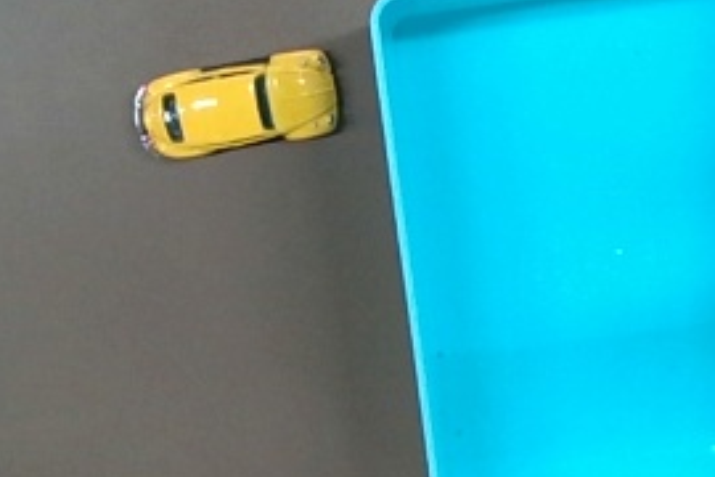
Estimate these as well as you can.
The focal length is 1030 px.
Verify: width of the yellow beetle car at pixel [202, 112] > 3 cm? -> Yes.
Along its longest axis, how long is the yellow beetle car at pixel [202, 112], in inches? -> 4.3
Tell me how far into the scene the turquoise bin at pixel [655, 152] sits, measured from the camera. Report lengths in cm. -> 56.5
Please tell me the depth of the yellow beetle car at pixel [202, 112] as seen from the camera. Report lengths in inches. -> 21.3
